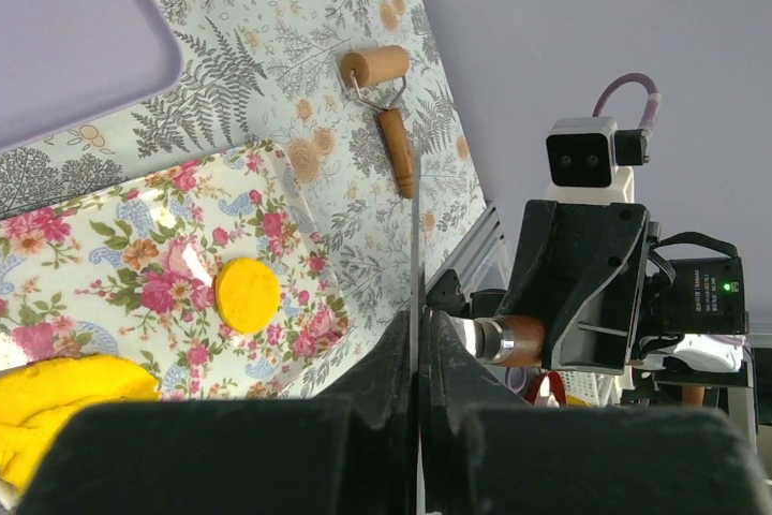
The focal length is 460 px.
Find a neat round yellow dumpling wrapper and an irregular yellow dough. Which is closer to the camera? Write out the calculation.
Neat round yellow dumpling wrapper: at (246, 279), depth ≈ 40.0 cm
Irregular yellow dough: at (28, 402), depth ≈ 26.6 cm
Comparison: 26.6 < 40.0
Answer: irregular yellow dough
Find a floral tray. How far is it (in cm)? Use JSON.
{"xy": [98, 267], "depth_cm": 31.3}
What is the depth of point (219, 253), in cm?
38.9
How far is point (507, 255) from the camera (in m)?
0.915
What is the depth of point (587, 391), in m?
1.054
